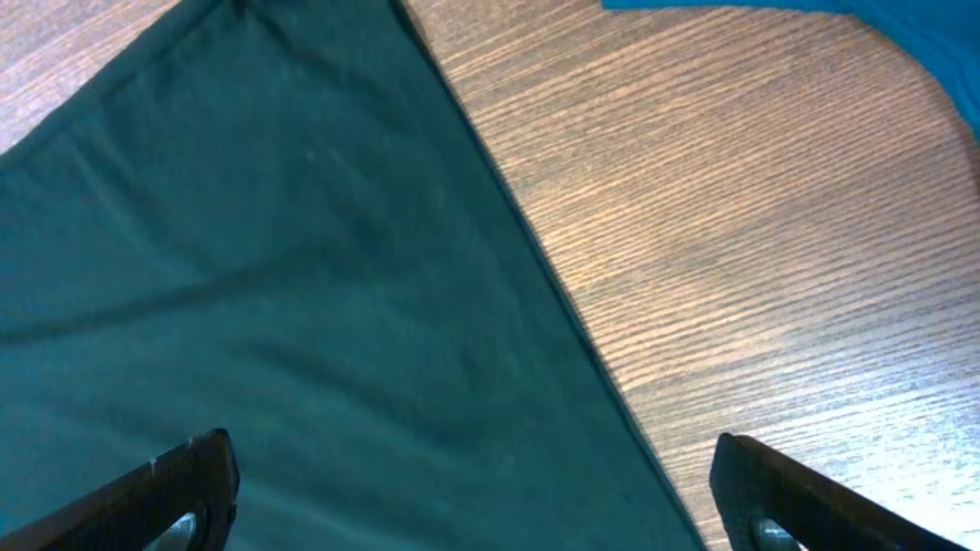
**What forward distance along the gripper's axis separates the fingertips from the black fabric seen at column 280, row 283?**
155 millimeters

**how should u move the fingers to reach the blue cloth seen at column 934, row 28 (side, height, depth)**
164 millimeters to the right, 78 millimeters up and 132 millimeters forward

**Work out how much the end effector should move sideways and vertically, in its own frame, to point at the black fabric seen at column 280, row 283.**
105 millimeters to the left and 38 millimeters down

